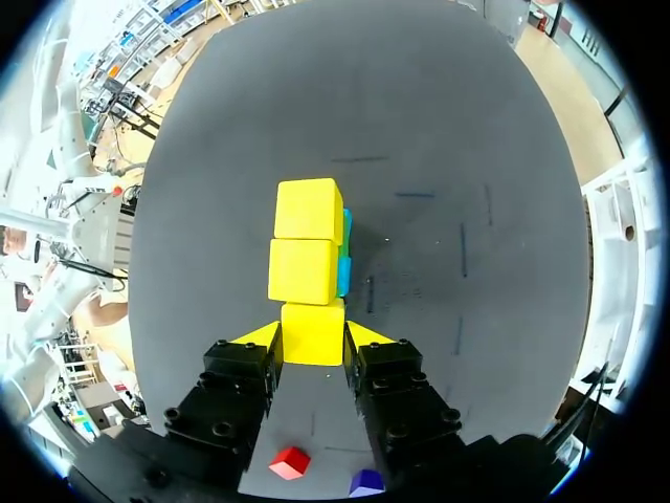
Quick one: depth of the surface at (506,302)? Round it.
0.14 m
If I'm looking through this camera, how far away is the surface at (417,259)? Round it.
0.17 m
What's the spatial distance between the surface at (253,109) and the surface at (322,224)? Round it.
0.23 m
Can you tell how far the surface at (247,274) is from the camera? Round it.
0.21 m
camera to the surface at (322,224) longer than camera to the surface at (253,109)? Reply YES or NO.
NO
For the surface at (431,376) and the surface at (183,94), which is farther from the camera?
the surface at (183,94)
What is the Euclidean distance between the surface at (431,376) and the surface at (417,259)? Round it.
0.11 m
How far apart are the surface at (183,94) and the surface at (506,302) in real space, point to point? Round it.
0.59 m
